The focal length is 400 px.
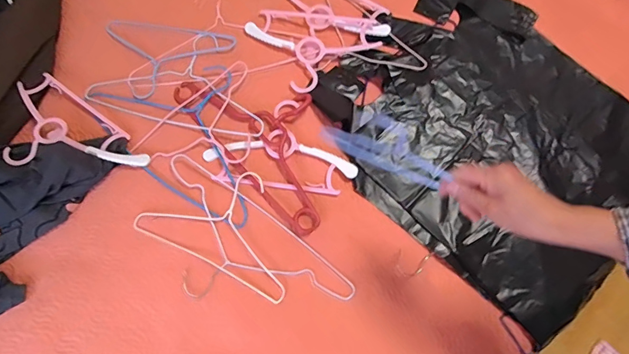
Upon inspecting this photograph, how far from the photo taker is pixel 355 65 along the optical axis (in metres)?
0.811

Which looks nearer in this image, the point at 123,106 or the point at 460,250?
the point at 460,250

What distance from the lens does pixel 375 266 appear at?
0.687 metres

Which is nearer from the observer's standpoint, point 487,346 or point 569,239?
point 569,239

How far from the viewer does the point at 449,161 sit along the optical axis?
74.8 cm

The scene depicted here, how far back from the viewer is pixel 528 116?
79.3 centimetres

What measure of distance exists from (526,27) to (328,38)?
1.360 feet

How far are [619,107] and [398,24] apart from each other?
1.513 feet

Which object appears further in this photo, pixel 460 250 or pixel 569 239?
pixel 460 250

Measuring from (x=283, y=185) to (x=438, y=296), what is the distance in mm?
324

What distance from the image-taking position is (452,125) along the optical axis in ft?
2.546

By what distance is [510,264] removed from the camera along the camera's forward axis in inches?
27.39

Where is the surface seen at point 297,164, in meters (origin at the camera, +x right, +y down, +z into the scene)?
(-0.032, -0.023, 0.732)

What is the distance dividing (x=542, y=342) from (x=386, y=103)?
0.495 m

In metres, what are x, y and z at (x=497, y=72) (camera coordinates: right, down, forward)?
(0.372, -0.214, 0.834)

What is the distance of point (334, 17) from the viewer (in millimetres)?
833

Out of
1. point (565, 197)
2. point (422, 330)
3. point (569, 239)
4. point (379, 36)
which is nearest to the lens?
point (569, 239)

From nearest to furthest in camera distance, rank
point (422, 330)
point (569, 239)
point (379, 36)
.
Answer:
point (569, 239)
point (422, 330)
point (379, 36)

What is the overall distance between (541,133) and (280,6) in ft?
1.924

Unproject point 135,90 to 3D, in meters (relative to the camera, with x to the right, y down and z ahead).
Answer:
(-0.360, -0.174, 0.779)

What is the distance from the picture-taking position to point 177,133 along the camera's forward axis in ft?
2.439

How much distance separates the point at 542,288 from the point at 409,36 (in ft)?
1.765

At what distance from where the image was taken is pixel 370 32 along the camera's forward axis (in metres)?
0.821
